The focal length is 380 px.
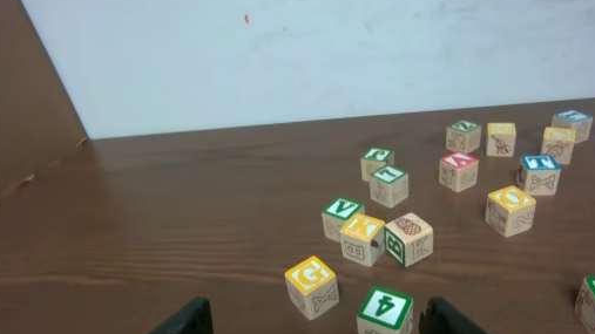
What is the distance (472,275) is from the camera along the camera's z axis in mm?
298

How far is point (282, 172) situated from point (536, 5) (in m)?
0.404

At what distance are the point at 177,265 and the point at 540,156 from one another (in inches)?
14.91

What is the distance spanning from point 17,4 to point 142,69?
0.197 metres

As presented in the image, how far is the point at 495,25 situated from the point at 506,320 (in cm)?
41.9

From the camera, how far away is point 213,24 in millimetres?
582

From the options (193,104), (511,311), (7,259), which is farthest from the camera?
(193,104)

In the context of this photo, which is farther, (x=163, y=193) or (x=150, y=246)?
(x=163, y=193)

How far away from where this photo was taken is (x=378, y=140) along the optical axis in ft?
1.744

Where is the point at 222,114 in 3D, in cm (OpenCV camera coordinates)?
(-12.6, -8.8, 65.5)

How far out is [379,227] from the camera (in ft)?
1.059

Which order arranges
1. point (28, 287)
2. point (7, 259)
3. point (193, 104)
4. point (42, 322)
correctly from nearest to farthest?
1. point (42, 322)
2. point (28, 287)
3. point (7, 259)
4. point (193, 104)

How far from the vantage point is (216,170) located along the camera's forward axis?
53.3 cm

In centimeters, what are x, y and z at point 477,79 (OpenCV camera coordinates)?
(26.6, -13.0, 55.8)

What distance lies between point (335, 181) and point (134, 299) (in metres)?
0.246

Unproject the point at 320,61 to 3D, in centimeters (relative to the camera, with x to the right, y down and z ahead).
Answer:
(3.6, -15.9, 58.3)

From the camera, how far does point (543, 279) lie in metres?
0.282

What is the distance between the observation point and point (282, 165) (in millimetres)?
512

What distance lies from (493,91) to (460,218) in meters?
0.294

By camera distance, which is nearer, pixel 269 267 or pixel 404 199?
pixel 269 267

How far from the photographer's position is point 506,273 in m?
0.294

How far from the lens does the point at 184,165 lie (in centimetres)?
56.1
